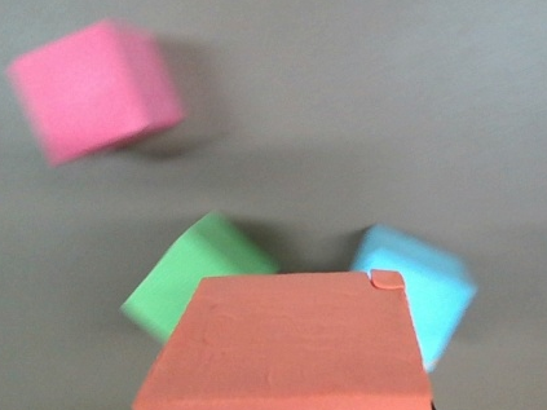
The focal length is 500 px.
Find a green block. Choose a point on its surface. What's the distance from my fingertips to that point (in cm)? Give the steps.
Where the fingertips would meet: pixel (303, 383), depth ≈ 16.4 cm
Green block: pixel (211, 250), depth ≈ 28.9 cm
Ahead = object depth - fingertip depth = 28.9 - 16.4 = 12.5 cm
Right of the fingertips ≈ -6.1 cm
Down from the fingertips ≈ -3.1 cm
Total distance = √(ahead² + right² + down²) = √(12.5² + (-6.1)² + (-3.1)²) = 14.3 cm
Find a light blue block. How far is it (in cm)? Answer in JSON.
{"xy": [441, 289], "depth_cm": 27.9}
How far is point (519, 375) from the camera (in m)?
0.351
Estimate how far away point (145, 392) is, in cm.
10.4
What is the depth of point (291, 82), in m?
0.322
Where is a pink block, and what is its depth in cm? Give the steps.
Location: (96, 89)
Edge pixels: (28, 118), (164, 62)
Span in pixels = √((164 - 28)² + (118 - 62)²) = 147 px
Real span ≈ 8.7 cm
Depth = focal length × real span / span in pixels = 500 × 8.7 / 147 = 29.6 cm
